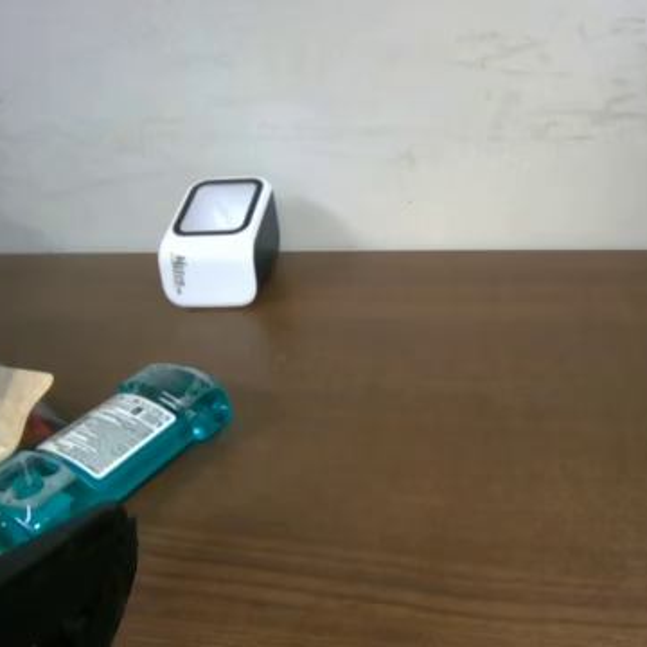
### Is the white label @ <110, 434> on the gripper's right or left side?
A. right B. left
B

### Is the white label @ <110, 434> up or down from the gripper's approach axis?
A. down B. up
A

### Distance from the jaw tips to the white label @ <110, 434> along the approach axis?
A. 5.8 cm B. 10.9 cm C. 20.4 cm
C

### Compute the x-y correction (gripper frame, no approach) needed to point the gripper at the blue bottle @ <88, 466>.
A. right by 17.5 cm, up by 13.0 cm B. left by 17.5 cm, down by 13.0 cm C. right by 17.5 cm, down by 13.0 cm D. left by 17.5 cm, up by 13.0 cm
B

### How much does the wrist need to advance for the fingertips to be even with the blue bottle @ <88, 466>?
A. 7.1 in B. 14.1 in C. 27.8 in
A

